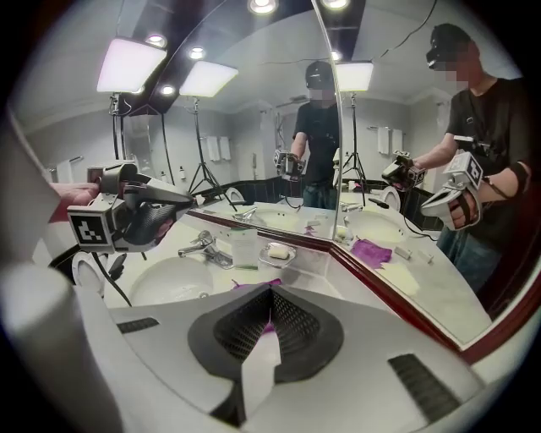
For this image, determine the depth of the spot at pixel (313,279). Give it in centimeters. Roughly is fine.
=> ~36 centimetres
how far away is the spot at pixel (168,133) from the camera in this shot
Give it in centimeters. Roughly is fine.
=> ~113 centimetres
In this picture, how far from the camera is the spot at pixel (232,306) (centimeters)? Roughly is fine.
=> ~7 centimetres
